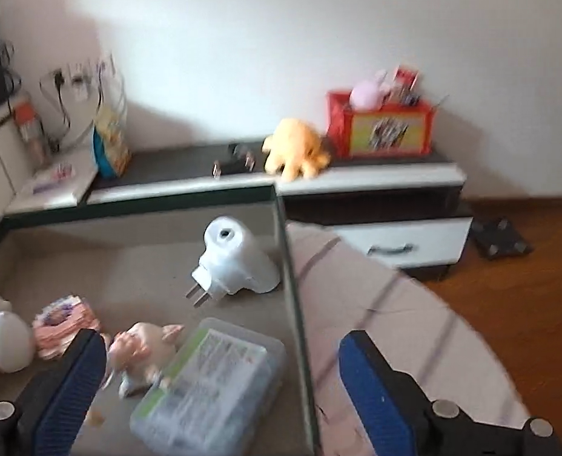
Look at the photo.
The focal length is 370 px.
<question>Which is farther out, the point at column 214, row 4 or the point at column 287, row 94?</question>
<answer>The point at column 287, row 94</answer>
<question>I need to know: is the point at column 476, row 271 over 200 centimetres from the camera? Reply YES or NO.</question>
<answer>NO</answer>
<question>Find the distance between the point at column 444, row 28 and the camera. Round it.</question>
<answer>About 114 centimetres</answer>
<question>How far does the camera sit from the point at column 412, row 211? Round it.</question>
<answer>About 113 centimetres</answer>
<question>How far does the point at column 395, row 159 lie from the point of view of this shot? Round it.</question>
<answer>About 116 centimetres</answer>
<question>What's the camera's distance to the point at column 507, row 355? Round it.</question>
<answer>About 99 centimetres</answer>
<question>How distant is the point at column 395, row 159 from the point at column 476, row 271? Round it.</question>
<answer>About 56 centimetres</answer>
